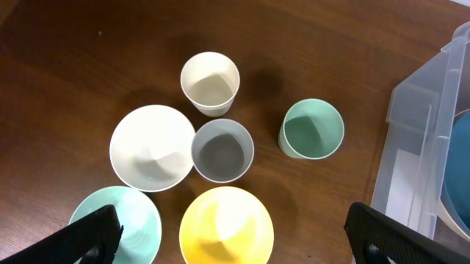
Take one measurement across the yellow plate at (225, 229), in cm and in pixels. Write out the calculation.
True size ≈ 11.9 cm
Edge pixels: (181, 225), (272, 225)
Size in pixels = 272 − 181 = 91 px
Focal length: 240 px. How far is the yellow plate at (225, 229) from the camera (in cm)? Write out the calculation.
Distance = focal length × true size / size in pixels = 240 × 11.9 / 91 = 31.4 cm
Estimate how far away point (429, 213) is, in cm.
23.0
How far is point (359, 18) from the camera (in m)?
0.434
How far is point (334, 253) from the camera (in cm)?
34.5
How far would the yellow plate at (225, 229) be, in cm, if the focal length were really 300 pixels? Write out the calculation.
Distance = focal length × true size / size in pixels = 300 × 11.9 / 91 = 39.2 cm
